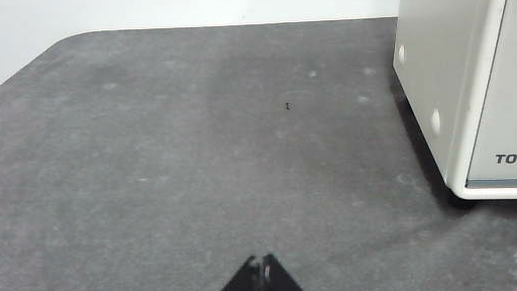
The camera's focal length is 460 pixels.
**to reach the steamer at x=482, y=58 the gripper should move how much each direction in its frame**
right by 0.12 meters, up by 0.04 meters and forward by 0.14 meters

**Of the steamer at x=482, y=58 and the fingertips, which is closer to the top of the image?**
the steamer at x=482, y=58

